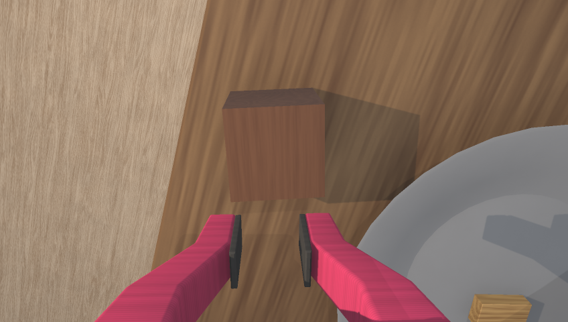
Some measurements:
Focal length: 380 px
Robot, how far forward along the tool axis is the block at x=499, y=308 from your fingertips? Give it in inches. 3.7 in
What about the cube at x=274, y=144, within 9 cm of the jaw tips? Yes
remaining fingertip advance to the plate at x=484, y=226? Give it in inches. 4.1 in
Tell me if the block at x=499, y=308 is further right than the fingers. Yes
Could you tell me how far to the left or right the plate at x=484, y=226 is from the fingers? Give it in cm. Right by 14.1 cm
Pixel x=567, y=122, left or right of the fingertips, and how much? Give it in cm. Right by 18.3 cm
